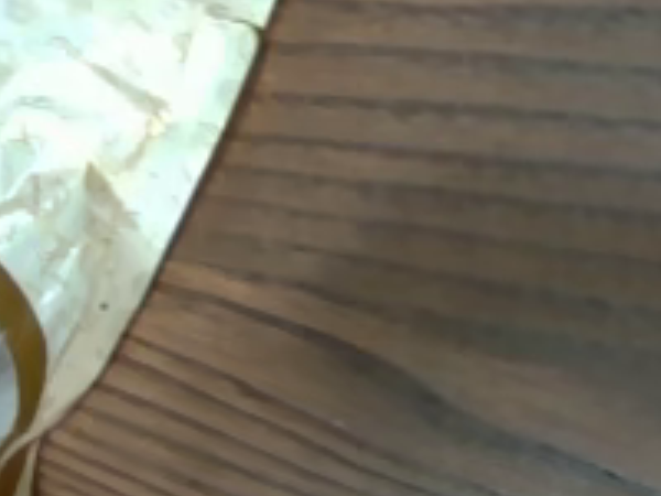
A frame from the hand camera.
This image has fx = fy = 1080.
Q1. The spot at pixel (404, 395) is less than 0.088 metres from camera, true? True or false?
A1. false

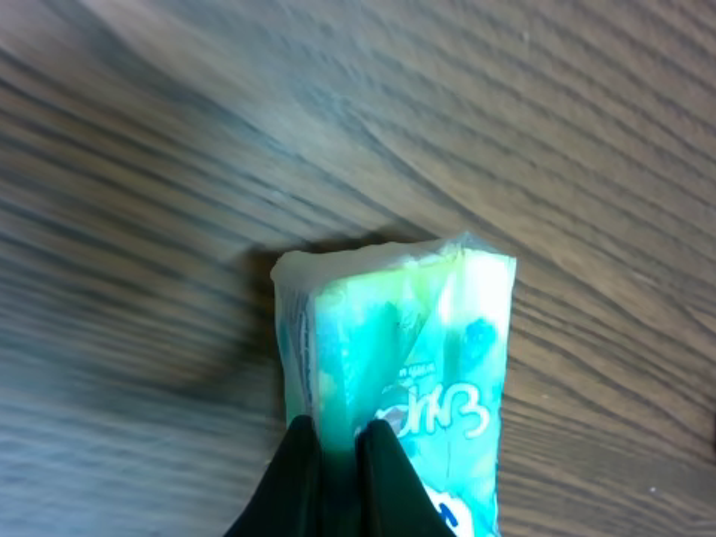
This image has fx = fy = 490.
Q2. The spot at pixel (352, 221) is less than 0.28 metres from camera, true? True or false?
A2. true

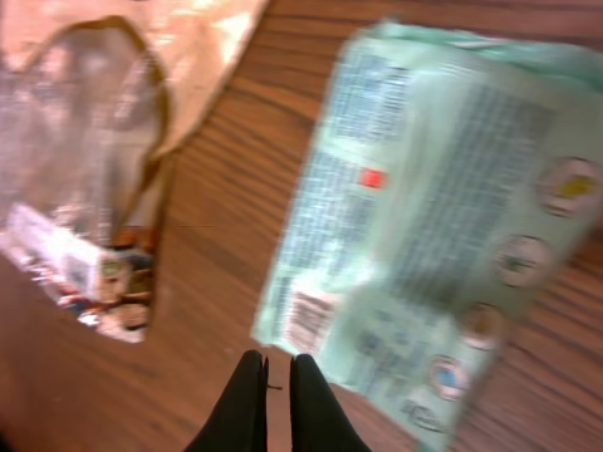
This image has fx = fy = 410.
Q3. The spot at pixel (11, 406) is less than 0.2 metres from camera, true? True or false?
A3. false

